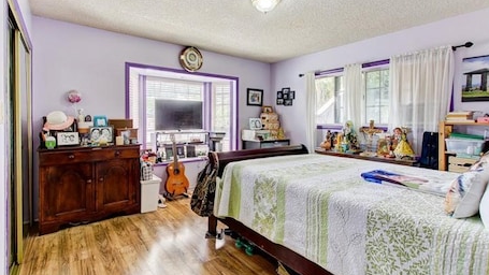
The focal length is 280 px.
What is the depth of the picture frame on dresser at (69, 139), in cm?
301.6
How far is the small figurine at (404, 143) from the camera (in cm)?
343.0
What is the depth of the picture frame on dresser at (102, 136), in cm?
325.4
